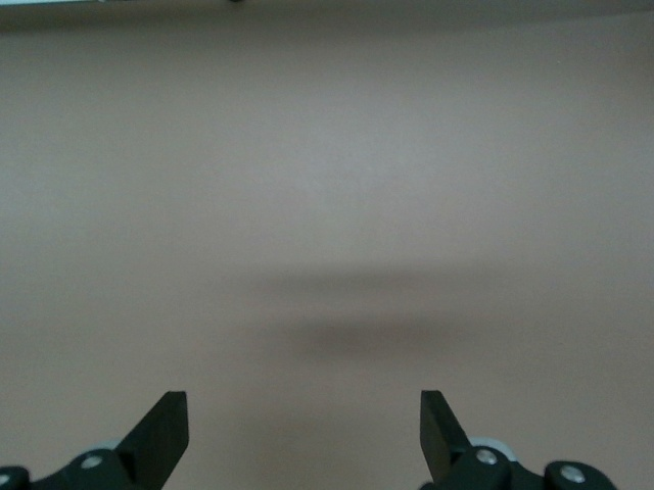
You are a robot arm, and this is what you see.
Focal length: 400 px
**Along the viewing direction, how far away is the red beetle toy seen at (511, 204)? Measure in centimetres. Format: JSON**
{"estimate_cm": null}

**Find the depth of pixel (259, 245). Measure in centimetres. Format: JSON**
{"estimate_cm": 51.5}

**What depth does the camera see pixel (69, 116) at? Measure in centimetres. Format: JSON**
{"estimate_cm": 51.4}

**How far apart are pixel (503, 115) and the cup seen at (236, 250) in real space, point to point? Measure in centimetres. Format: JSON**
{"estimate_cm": null}

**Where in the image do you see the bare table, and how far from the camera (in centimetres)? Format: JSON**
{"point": [327, 184], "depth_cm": 50.5}

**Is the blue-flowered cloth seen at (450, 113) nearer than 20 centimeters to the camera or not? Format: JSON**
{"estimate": null}

